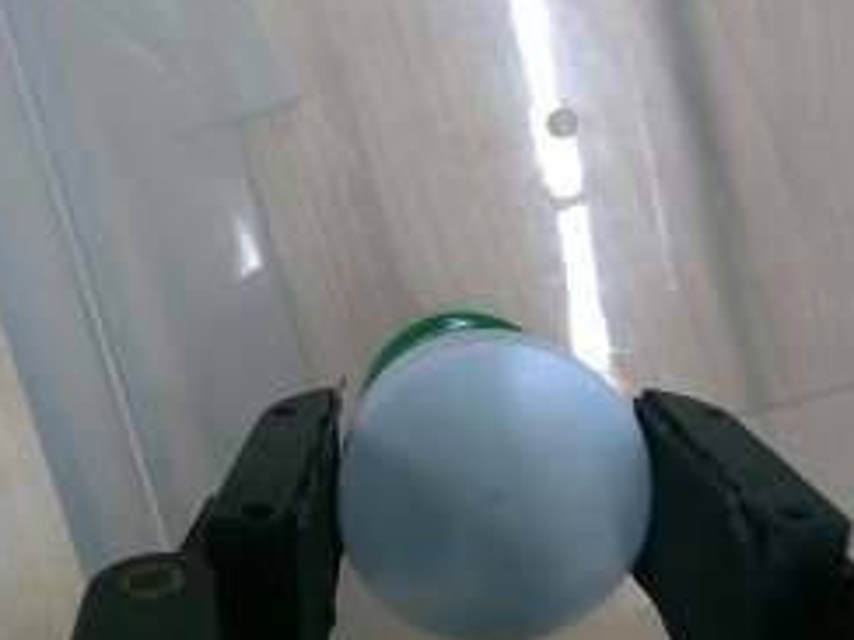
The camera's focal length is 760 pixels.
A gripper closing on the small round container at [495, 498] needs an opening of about 4 cm.
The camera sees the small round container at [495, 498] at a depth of 9 cm.
